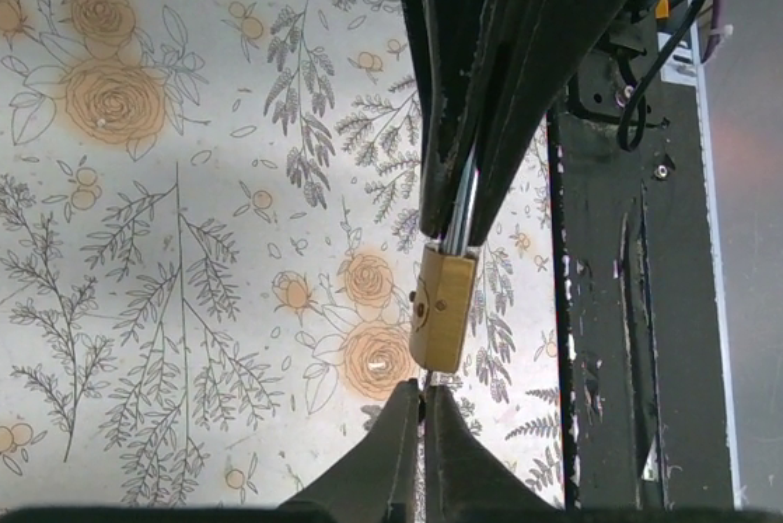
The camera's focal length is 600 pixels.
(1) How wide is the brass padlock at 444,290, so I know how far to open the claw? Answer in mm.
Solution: 13 mm
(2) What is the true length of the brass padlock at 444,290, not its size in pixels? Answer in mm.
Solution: 26 mm
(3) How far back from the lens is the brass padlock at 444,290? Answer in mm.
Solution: 130 mm
